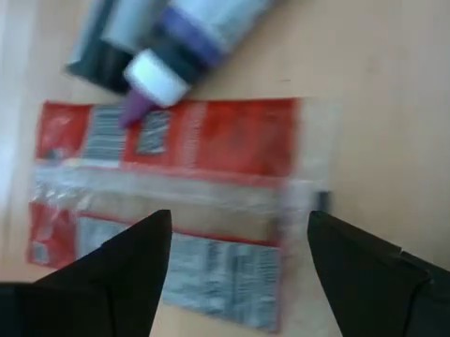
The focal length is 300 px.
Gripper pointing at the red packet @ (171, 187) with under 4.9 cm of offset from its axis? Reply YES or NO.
YES

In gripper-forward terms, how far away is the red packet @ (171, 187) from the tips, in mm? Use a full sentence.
The gripper's remaining advance to be level with the red packet @ (171, 187) is 57 mm.

